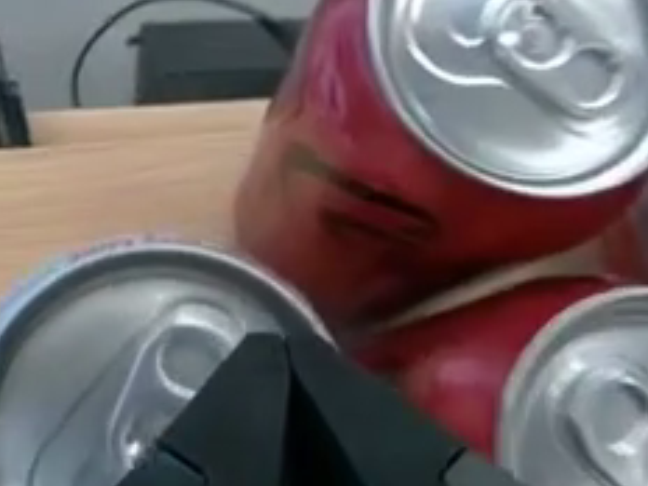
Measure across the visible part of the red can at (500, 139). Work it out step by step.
True span ≈ 5.9 cm
Edge pixels: (315, 13), (612, 216)
Span in the image = √((612 − 315)² + (216 − 13)²) = 360 px
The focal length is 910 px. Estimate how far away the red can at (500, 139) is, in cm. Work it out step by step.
Depth = focal length × true span ÷ span in the image = 910 × 5.9 ÷ 360 = 14.9 cm
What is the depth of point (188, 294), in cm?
12.7
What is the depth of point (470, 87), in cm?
14.0
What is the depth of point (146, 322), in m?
0.13
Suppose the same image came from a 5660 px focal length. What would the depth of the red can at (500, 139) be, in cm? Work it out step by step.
Depth = focal length × true span ÷ span in the image = 5660 × 5.9 ÷ 360 = 92.8 cm
